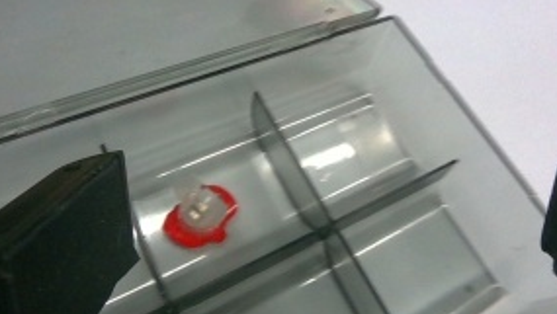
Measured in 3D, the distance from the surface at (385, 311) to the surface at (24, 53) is 18.1 cm.
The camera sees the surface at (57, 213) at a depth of 6.6 cm.
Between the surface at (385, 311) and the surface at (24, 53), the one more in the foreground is the surface at (385, 311).
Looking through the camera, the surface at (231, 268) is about 15.9 cm away.
